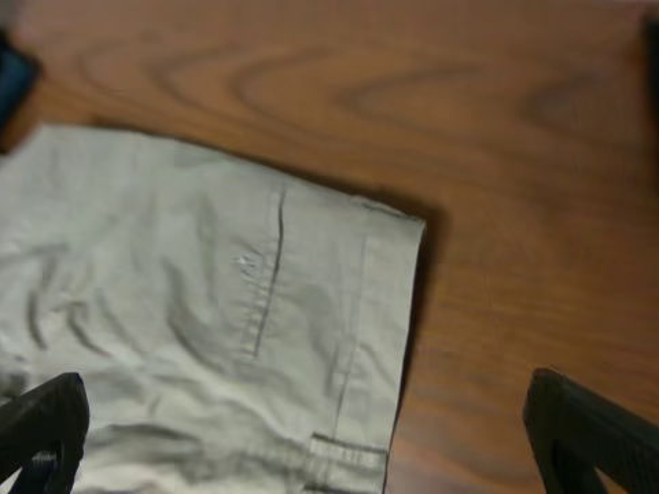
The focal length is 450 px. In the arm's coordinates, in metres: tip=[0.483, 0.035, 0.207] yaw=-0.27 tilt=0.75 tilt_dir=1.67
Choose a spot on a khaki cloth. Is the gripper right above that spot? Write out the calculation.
Khaki cloth: pixel (146, 265)
Going straight down, the gripper lands at: (409, 378)
Error right in the image ~ -0.215 m
Error up in the image ~ 0.090 m
Image right, in the arm's axes = (cos(yaw), sin(yaw)) = (cos(-0.27), sin(-0.27)) = (0.964, -0.267)
Image up, in the arm's axes = (-sin(yaw), cos(yaw)) = (0.267, 0.964)
Move = error right * image right + error up * image up = -0.215 * (0.964, -0.267) + 0.090 * (0.267, 0.964) = (-0.183, 0.144) m
Target = tip + move = (0.483, 0.035) + (-0.183, 0.144) = (0.300, 0.179) m
Distance to move = sqrt((-0.183)**2 + 0.144**2) = 0.233 m
Lined up (within 0.02 m)? 0.233 >= 0.02, so no
